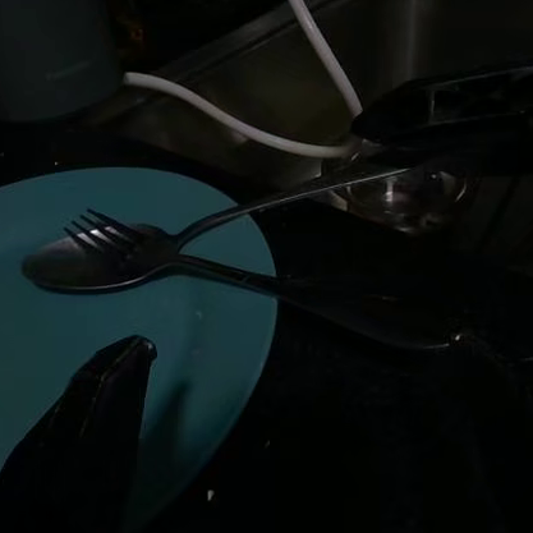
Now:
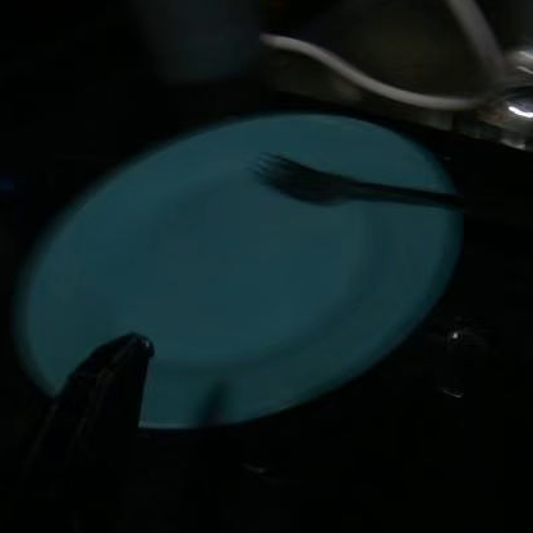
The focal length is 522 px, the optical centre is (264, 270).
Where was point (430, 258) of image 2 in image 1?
[231, 368]
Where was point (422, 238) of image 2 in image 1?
[228, 337]
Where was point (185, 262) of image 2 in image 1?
out of view
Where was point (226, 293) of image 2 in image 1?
out of view
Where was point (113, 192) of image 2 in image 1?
out of view
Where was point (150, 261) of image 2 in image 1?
out of view
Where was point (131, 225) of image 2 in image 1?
out of view
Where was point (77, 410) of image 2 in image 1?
on the gripper
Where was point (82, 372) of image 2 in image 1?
on the gripper
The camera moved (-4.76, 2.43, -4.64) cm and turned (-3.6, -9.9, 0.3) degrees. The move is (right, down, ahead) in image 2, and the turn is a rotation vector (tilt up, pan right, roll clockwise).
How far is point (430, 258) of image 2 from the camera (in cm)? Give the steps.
In image 1: (231, 368)
Lens distortion: small
Corrected for the turn = (231, 368) rotated by (3.6, 9.9, -0.3) degrees = (322, 335)
Shift in x = 322 - 430 = -108 px
Pixels from centre = 322 - 264 = 58 px
Depth = (focal length * move right - pixels from centre * move ahead) / shift = (522 * (-4.76) - 58 * (-4.64)) / (-108) = (-2484.72 - (-269.12)) / (-108) = -2215.6 / (-108) = 20.5 cm
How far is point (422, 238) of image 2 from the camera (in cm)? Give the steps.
In image 1: (228, 337)
Lens distortion: small
Corrected for the turn = (228, 337) rotated by (3.6, 9.9, -0.3) degrees = (319, 304)
Shift in x = 319 - 422 = -103 px
Pixels from centre = 319 - 264 = 55 px
Depth = (focal length * move right - pixels from centre * move ahead) / shift = (522 * (-4.76) - 55 * (-4.64)) / (-103) = (-2484.72 - (-255.2)) / (-103) = -2229.52 / (-103) = 21.6 cm
